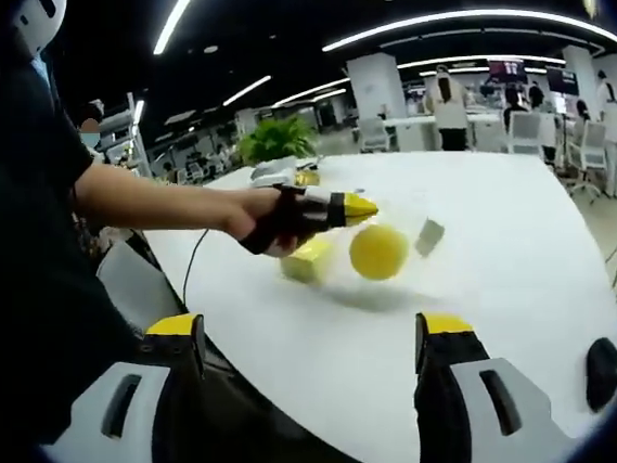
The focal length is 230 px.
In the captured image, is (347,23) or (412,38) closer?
(347,23)

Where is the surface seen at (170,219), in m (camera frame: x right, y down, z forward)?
(-0.172, -0.013, 0.250)

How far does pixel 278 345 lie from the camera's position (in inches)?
11.17

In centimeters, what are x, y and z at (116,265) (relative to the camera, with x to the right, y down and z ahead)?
(-40.3, 7.9, 35.4)

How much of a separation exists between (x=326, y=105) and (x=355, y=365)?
18.900 ft

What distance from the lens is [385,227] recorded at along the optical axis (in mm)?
279

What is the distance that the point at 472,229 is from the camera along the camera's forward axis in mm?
374

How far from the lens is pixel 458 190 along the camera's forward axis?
539 millimetres

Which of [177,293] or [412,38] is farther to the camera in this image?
[412,38]

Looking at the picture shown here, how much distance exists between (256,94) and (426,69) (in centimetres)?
433.6

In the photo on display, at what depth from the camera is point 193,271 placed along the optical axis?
529mm

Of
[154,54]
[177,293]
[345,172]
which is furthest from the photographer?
[154,54]

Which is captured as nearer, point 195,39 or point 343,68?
point 195,39

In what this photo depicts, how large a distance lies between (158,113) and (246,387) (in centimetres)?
580.1

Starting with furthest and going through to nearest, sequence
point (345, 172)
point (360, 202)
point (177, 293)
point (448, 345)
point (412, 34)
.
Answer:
point (412, 34), point (345, 172), point (177, 293), point (360, 202), point (448, 345)

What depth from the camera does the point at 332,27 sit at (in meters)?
2.810

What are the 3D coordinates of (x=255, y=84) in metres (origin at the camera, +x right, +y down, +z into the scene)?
(-1.246, -3.404, 4.428)

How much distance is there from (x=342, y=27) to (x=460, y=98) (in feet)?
8.627

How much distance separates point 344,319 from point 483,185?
22.13 inches

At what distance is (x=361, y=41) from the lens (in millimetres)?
3558

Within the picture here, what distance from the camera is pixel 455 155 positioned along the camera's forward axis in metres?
0.837

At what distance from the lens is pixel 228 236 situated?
670 millimetres

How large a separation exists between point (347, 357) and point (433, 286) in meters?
0.161
